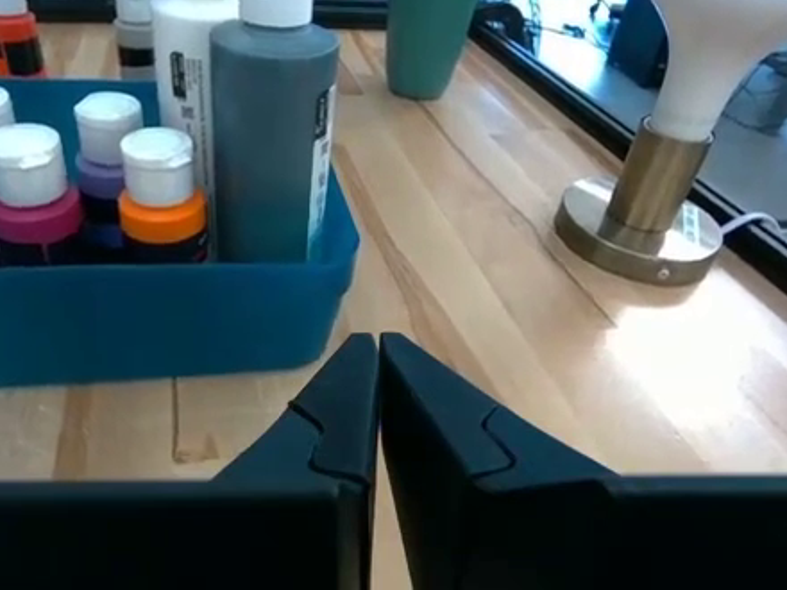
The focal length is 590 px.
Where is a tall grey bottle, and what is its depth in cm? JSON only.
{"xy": [274, 54], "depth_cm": 20.3}
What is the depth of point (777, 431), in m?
0.265
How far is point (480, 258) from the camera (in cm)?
35.3
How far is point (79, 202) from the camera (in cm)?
23.2
